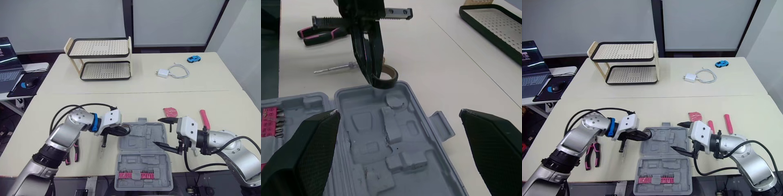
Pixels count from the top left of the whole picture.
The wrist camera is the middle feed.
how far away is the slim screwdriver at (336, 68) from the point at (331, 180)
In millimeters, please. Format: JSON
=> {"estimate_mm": 202}
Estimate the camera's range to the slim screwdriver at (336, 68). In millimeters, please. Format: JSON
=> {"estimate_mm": 326}
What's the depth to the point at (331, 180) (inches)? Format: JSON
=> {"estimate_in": 7.3}
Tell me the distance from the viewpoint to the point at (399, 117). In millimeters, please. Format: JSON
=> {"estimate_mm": 261}
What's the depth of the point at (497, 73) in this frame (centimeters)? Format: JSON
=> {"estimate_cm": 38.9}
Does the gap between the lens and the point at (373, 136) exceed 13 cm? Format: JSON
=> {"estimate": true}
